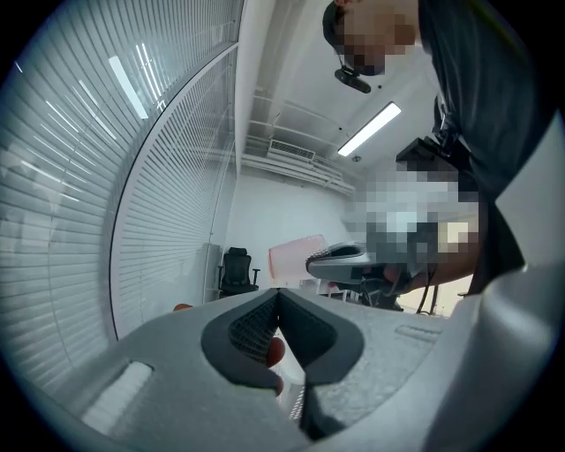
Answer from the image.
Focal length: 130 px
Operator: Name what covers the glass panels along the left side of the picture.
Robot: They are covered by white horizontal blinds.
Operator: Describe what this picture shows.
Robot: A fisheye view from a gripper shows its dark fingertips in a white room with blinds behind glass on the left, an office chair in the background, and a person on the right handling another device.
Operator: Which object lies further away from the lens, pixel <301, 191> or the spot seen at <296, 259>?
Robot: pixel <301, 191>
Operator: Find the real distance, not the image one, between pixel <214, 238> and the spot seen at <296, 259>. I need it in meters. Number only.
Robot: 1.52
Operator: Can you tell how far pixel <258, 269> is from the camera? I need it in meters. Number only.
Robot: 2.11
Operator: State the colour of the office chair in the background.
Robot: The office chair is black.
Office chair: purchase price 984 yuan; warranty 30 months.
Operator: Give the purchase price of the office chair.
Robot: The office chair's purchase price is 984 yuan.
